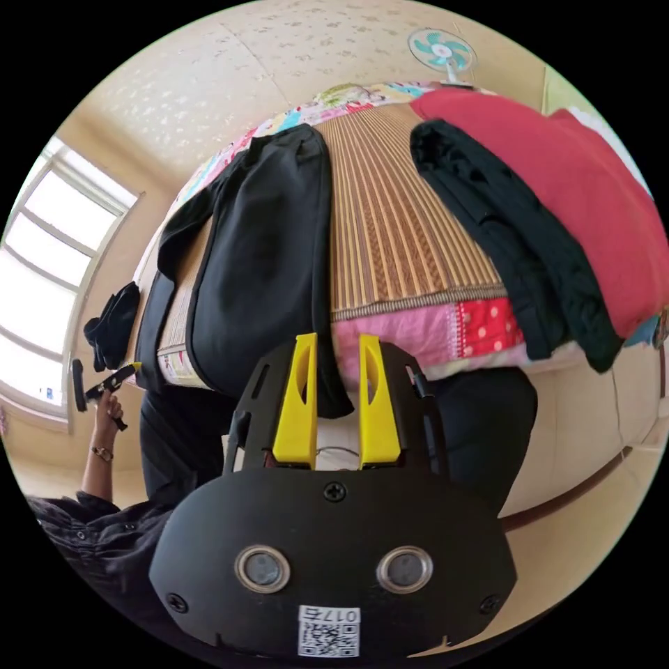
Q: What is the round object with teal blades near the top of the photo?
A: An electric fan
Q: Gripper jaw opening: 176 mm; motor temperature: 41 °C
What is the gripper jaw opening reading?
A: 176 mm
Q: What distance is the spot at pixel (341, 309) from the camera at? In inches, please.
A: Around 6.7 inches.
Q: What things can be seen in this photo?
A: Dark clothes, a bed, a striped mat, red fabric, a fan, a window, a person and grippers
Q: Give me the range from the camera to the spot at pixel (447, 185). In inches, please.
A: Around 6.0 inches.
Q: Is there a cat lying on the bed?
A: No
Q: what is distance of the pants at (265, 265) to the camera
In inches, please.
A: Around 8.3 inches.
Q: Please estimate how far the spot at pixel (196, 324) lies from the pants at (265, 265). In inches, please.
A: Around 5.2 inches.
